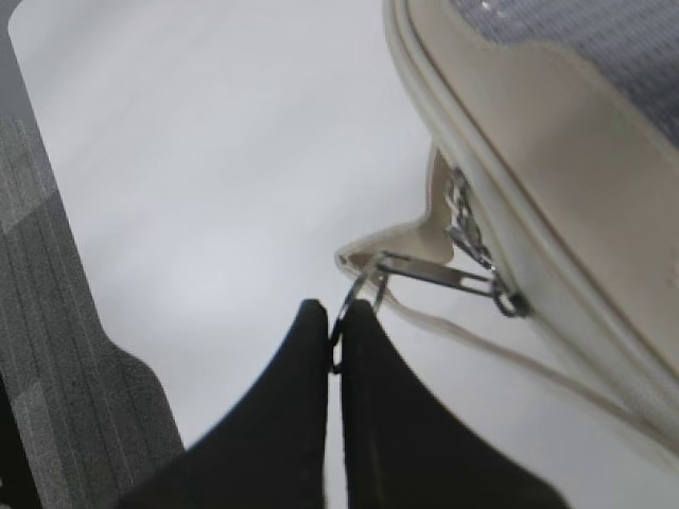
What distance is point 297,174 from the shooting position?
0.827 ft

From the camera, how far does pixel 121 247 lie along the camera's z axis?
11.26 inches

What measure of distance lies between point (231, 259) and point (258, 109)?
0.267 feet

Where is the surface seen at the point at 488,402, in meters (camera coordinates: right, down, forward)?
(0.053, 0.060, 0.188)

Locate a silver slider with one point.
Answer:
(440, 276)

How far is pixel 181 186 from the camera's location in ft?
0.923

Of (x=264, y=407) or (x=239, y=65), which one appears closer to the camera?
(x=264, y=407)

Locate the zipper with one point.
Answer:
[467, 228]

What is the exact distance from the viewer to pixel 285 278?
0.239 m

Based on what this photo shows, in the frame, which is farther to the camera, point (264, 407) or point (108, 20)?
point (108, 20)

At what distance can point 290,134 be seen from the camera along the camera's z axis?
26.2 centimetres

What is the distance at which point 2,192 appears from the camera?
3.830 ft

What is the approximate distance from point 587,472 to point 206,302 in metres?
0.173

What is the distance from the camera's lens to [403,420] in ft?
0.241

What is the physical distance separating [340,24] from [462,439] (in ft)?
0.816

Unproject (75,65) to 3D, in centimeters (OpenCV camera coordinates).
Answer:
(-17.9, -11.4, 35.3)

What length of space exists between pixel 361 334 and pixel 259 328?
0.478 ft

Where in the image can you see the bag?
(552, 202)

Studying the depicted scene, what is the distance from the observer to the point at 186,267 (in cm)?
26.5

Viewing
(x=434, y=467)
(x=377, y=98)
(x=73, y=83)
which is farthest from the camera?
(x=73, y=83)
